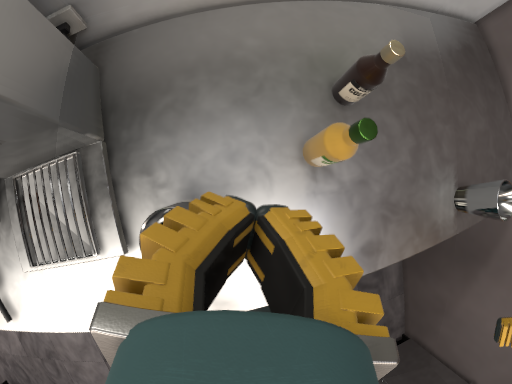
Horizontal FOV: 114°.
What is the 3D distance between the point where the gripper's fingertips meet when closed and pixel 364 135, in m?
0.228

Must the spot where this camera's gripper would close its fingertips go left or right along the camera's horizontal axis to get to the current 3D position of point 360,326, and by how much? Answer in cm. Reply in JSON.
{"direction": "right", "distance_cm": 3.2}

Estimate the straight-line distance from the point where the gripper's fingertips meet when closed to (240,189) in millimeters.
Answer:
358

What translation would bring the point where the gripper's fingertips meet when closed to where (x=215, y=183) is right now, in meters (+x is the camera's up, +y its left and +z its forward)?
(0.038, 0.072, 0.352)

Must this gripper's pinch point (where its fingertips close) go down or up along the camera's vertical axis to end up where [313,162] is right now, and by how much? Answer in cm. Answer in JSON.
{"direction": "up", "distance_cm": 7.5}

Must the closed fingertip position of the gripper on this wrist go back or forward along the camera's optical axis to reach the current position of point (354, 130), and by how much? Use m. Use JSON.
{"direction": "forward", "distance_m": 0.175}

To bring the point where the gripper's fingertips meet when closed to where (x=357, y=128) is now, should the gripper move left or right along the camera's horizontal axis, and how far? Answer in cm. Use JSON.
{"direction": "right", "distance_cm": 12.3}

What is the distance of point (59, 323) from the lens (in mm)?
433

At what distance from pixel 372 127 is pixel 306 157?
0.188 metres

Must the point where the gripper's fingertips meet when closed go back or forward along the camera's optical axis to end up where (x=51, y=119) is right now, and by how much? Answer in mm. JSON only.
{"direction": "forward", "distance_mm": 147}

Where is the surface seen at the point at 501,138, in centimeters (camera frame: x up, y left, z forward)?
(17.3, -79.2, 54.6)

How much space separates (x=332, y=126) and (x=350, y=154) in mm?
48

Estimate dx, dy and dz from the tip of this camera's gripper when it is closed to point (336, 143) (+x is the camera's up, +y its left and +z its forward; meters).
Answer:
(0.089, -0.115, 0.225)

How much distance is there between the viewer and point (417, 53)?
51.2cm

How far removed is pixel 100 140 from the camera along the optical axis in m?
0.420

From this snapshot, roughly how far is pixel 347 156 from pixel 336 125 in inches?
1.88

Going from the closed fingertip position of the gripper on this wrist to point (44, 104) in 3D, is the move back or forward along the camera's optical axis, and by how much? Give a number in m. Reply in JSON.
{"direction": "forward", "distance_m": 0.128}

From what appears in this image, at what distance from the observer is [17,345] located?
1.236 metres

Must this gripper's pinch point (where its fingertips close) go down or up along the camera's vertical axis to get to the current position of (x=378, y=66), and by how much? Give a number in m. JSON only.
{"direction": "up", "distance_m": 0.216}

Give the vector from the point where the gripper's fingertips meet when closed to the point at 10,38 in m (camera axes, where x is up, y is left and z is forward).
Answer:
(0.201, 0.284, 0.044)
